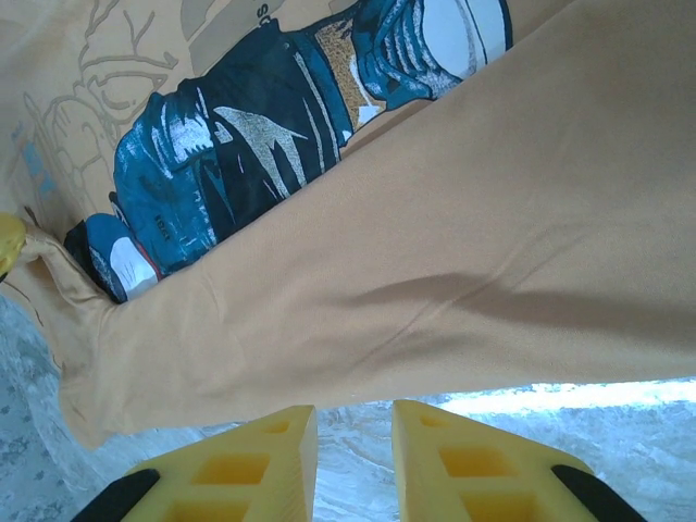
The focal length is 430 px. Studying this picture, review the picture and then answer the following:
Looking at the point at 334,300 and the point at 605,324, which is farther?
the point at 334,300

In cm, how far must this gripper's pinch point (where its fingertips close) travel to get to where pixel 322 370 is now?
12.9

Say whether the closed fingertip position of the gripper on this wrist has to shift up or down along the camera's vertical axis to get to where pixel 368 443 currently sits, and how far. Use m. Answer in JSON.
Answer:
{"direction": "down", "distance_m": 0.058}

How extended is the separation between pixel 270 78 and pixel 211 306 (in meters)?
0.140

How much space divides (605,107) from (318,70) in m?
0.101

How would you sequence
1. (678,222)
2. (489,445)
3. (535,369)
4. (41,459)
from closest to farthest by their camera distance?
(489,445)
(678,222)
(535,369)
(41,459)

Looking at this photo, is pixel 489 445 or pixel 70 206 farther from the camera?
pixel 70 206

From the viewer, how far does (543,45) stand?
122mm

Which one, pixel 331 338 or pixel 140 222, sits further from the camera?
pixel 140 222

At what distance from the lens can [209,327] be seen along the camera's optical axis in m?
0.267

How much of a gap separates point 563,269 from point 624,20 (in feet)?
0.235

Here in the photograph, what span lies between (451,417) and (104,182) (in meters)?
0.286

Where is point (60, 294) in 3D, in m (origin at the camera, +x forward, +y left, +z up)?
(0.384, 0.264, -0.030)

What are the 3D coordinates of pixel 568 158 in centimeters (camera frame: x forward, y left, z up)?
(12.8, -6.6, 3.1)

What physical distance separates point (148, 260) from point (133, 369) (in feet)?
0.397

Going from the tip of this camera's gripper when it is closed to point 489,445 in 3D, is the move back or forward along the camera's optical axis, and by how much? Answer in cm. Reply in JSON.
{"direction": "back", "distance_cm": 2.2}

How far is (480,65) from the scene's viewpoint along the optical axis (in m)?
0.133

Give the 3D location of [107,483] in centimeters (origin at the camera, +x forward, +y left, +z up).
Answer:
(50.9, 29.4, -26.9)

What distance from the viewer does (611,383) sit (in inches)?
5.55

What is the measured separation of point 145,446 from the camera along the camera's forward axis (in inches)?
15.65

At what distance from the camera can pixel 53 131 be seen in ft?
0.990

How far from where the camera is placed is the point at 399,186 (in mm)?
162

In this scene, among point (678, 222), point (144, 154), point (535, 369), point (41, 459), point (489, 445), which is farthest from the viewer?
point (41, 459)

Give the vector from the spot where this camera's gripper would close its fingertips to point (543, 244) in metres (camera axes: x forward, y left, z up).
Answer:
(0.046, -0.063, 0.041)

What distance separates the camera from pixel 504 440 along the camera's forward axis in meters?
0.071

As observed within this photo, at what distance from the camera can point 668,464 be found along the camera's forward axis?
139mm

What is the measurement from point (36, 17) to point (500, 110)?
0.300m
